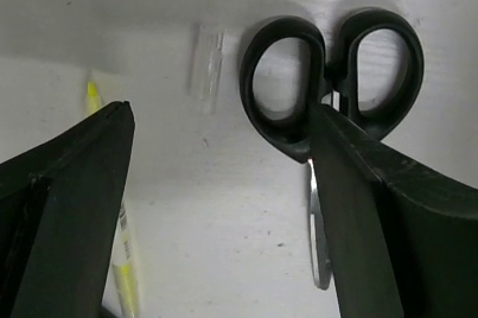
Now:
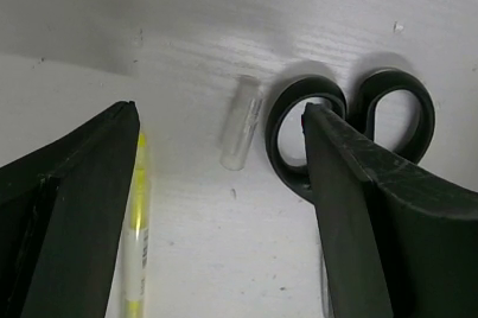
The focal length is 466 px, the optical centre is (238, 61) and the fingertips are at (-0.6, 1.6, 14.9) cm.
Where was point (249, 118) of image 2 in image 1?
[213, 54]
